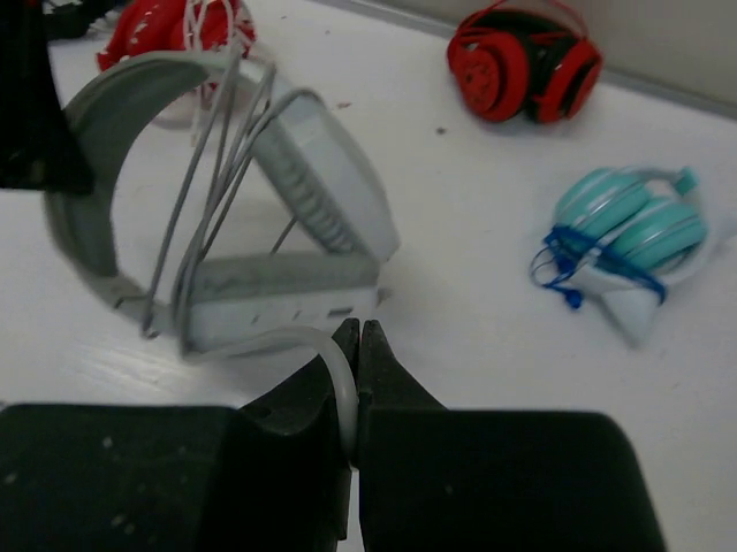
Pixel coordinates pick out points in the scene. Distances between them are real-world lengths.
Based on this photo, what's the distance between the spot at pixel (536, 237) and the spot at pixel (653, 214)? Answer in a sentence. It's about 10.4 centimetres.
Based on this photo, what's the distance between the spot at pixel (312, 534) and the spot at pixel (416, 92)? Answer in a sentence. It's about 51.8 centimetres.
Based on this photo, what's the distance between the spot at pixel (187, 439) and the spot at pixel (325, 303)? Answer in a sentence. It's about 21.8 centimetres.
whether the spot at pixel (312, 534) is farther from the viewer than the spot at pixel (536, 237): No
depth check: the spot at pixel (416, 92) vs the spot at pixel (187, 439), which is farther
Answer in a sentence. The spot at pixel (416, 92) lies farther out.
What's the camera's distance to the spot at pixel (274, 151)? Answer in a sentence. The camera is 24.4 centimetres from the spot at pixel (274, 151).
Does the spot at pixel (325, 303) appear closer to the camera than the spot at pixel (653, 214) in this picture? Yes
